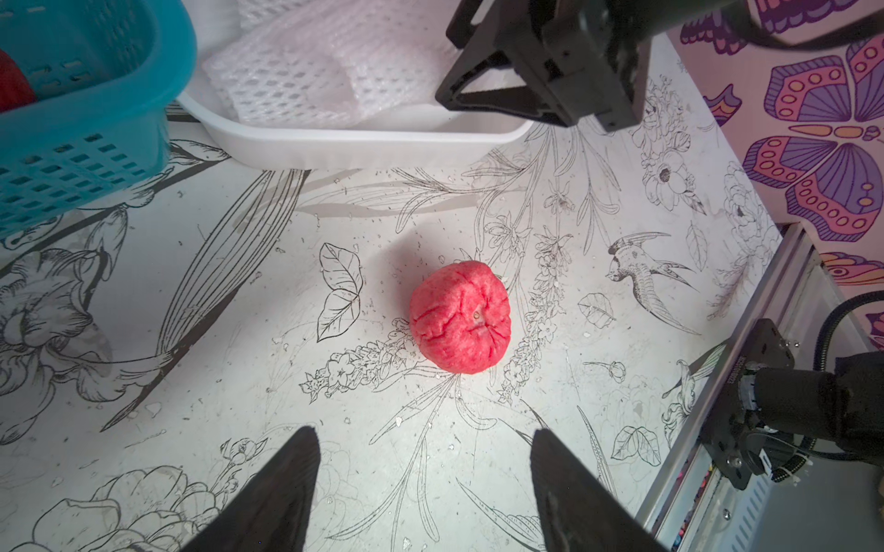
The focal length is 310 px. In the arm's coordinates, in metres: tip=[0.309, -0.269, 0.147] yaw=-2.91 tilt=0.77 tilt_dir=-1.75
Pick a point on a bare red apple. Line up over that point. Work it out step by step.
Bare red apple: at (459, 316)
Going straight down, the gripper lands at: (359, 390)
Offset right in the image ≈ 0.046 m
Offset up in the image ≈ 0.045 m
Image right, in the arm's axes = (cos(yaw), sin(yaw)) = (cos(-2.91), sin(-2.91)) = (-0.973, -0.230)
Image up, in the arm's axes = (-sin(yaw), cos(yaw)) = (0.230, -0.973)
Move = offset right × image right + offset up × image up = 0.046 × (-0.973, -0.230) + 0.045 × (0.230, -0.973) = (-0.034, -0.054) m
New position = tip + move = (0.309, -0.269) + (-0.034, -0.054) = (0.275, -0.323) m
Distance to move = √((-0.034)² + (-0.054)²) = 0.064 m
Lined up already (within 0.02 m)? 0.064 ≥ 0.02, so no
